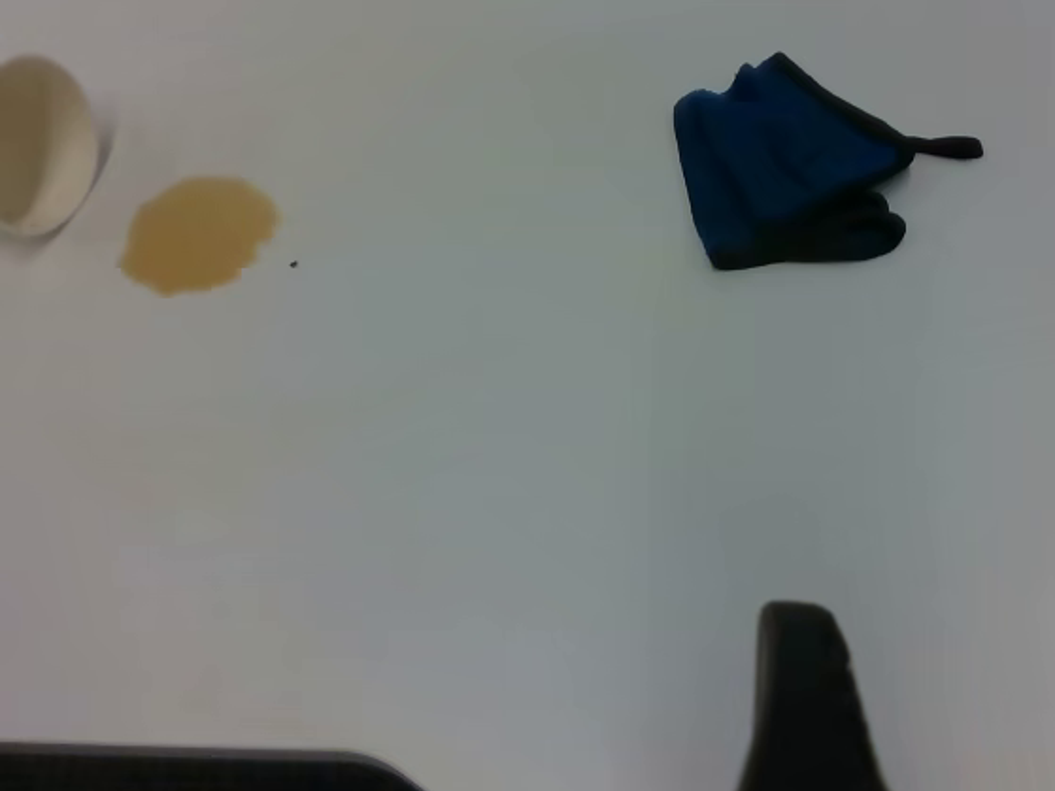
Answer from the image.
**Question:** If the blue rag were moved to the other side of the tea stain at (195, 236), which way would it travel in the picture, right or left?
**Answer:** left

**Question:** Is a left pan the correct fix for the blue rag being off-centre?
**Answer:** no

